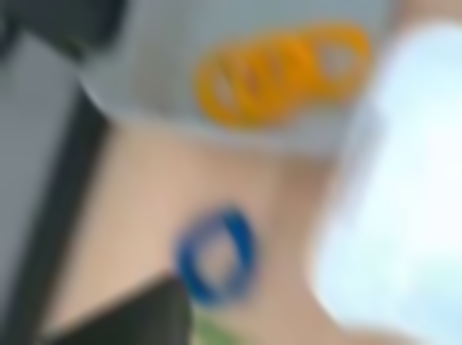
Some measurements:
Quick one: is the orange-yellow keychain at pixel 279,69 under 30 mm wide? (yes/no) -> no
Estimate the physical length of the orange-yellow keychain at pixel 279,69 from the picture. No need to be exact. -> 104 mm
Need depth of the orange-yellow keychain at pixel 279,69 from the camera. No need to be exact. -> 335 mm
